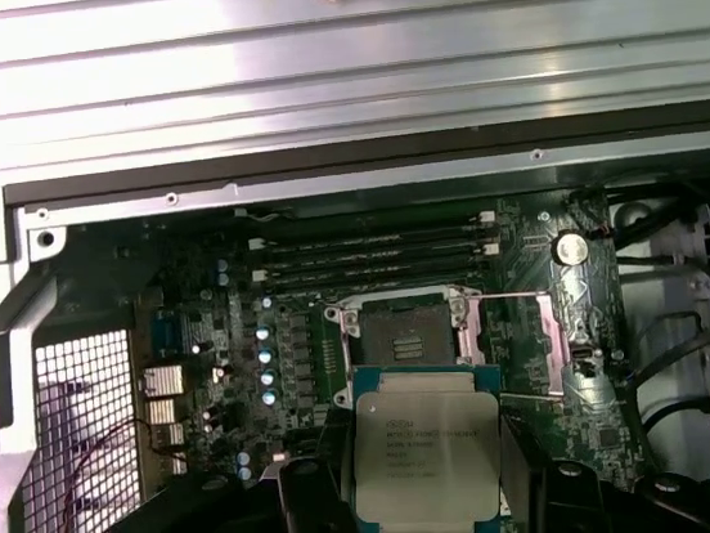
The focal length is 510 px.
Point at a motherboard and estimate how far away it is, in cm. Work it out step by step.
Location: (282, 300)
Edge pixels: (149, 332), (623, 340)
Span in pixels = √((623 - 149)² + (340 - 332)²) = 474 px
Actual span ≈ 30.6 cm
Depth = focal length × actual span / span in pixels = 510 × 30.6 / 474 = 32.9 cm
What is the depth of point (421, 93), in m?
0.367
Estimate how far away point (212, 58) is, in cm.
37.2
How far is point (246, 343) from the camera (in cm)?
33.3
